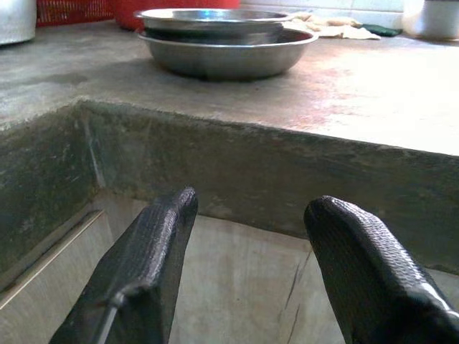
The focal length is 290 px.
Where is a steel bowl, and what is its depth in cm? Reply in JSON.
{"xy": [206, 61], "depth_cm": 22.0}
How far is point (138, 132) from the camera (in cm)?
19.2
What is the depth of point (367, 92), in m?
0.231
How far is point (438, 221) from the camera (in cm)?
15.9
